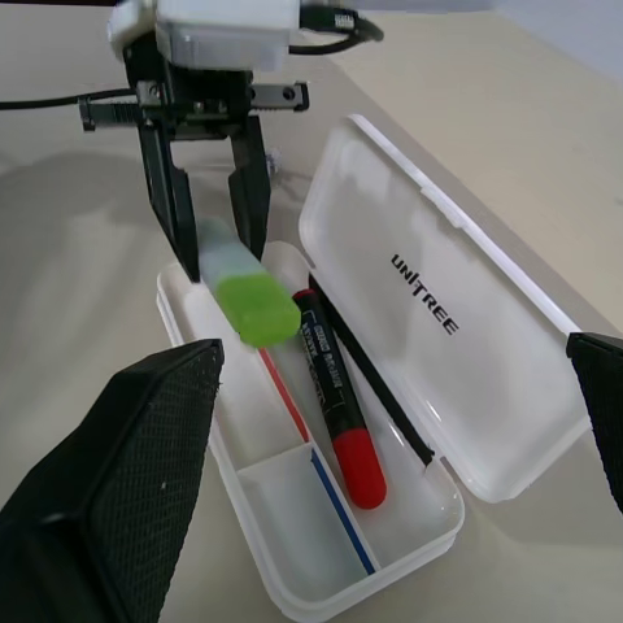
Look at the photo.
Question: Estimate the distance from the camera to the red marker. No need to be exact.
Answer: 245 mm.

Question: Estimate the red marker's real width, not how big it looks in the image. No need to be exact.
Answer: 17 mm.

